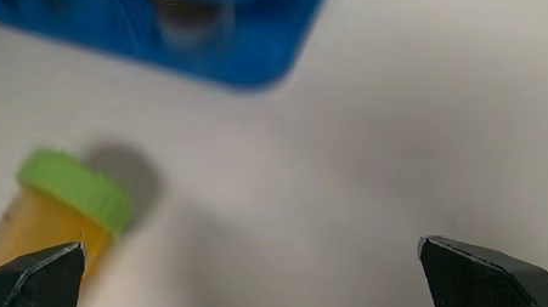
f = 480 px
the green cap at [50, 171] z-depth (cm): 14
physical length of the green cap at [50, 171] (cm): 4
